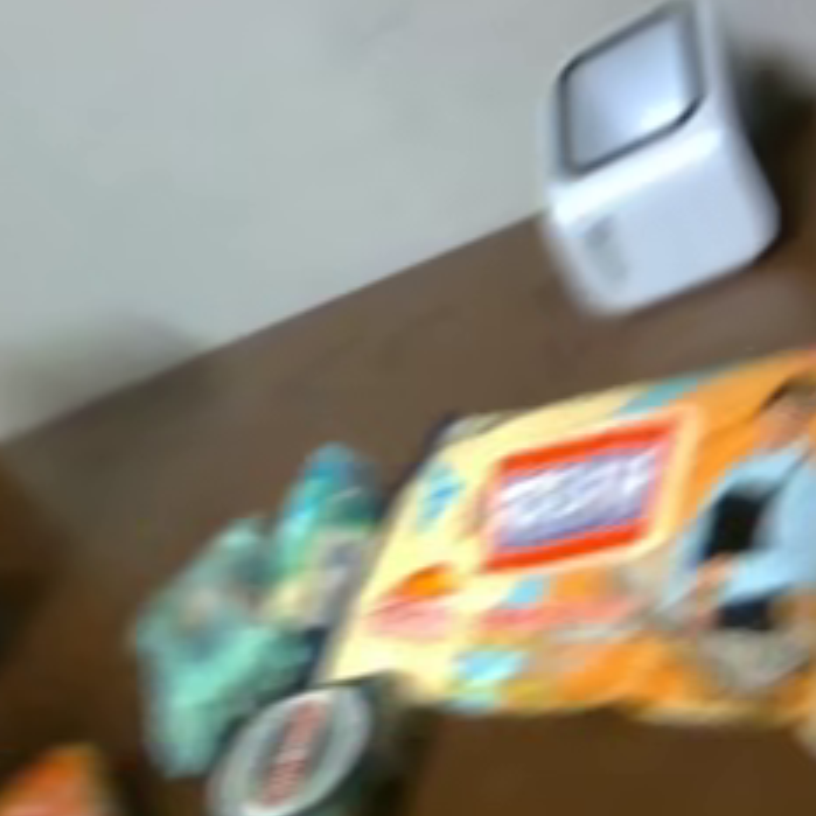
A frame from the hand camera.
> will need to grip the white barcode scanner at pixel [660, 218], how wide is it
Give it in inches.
3.3 in
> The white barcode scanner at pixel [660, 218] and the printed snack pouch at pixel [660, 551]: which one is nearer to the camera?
The printed snack pouch
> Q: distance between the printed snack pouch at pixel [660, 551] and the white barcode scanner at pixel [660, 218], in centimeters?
21.4 cm
